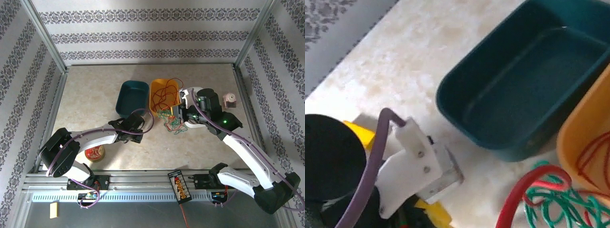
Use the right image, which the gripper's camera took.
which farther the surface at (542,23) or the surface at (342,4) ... the surface at (342,4)
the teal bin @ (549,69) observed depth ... 17.7 inches
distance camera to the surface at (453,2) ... 25.8 inches
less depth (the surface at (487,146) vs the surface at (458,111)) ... the surface at (487,146)
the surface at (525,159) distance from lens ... 15.4 inches
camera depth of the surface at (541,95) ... 17.0 inches
